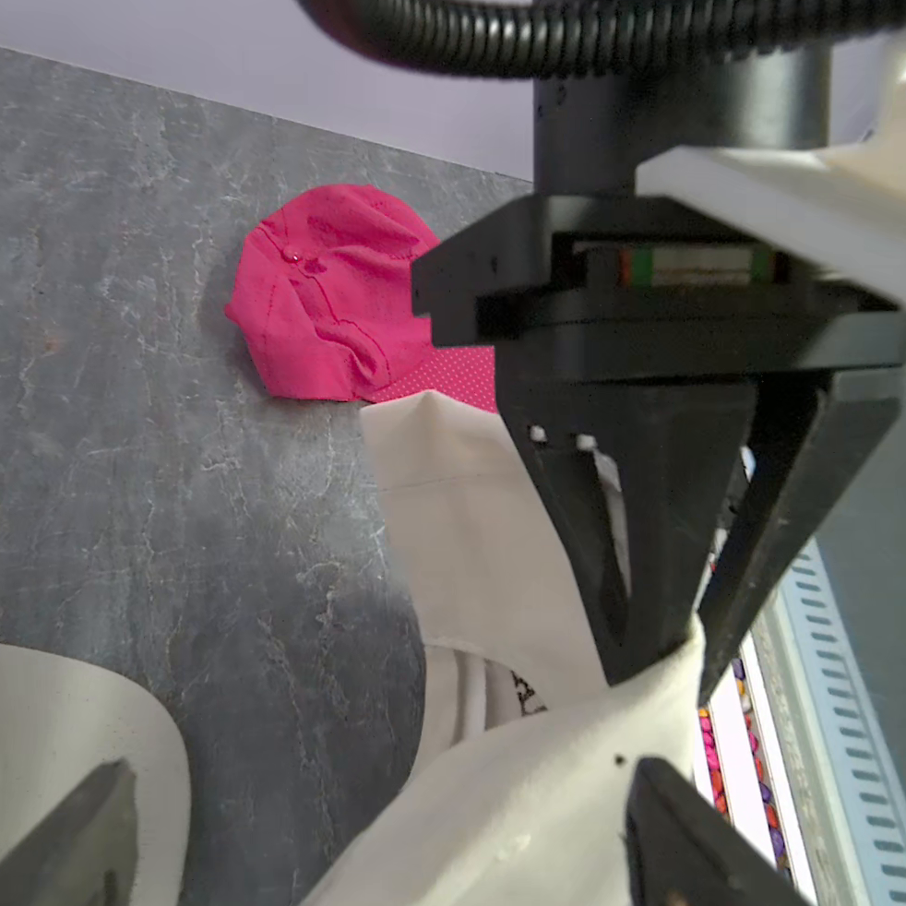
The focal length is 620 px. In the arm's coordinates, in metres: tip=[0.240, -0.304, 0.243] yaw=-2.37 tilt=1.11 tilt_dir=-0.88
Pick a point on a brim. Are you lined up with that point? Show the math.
Brim: pixel (70, 714)
Spot straight below the gripper: (287, 888)
Offset right in the image ≈ -0.107 m
Offset up in the image ≈ 0.064 m
Image right, in the arm's axes = (cos(yaw), sin(yaw)) = (cos(-2.37), sin(-2.37)) = (-0.717, -0.697)
Image up, in the arm's axes = (-sin(yaw), cos(yaw)) = (0.697, -0.717)
Move = offset right · image right + offset up · image up = -0.107 · (-0.717, -0.697) + 0.064 · (0.697, -0.717) = (0.121, 0.029) m
New position = tip + move = (0.240, -0.304) + (0.121, 0.029) = (0.361, -0.275) m
Length of the move = √(0.121² + 0.029²) = 0.124 m
Lined up (within 0.02 m)? 0.124 ≥ 0.02, so no
